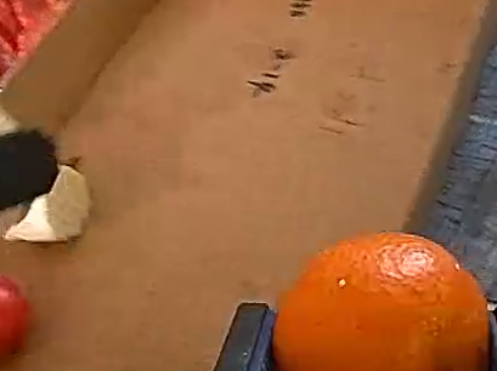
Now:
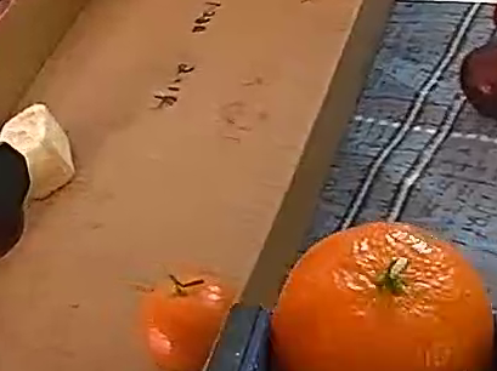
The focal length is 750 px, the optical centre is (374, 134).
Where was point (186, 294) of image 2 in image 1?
hidden
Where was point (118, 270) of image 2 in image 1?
[212, 267]
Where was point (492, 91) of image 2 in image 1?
out of view
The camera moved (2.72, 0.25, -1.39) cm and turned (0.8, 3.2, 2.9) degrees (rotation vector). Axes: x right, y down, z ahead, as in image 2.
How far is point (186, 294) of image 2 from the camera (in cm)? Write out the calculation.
In image 1: hidden, so can't triangulate
Depth by eye ≈ 21.6 cm
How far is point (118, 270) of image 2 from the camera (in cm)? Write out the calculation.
In image 1: (212, 267)
Lens distortion: too large to triangulate
Depth by eye ≈ 26.4 cm
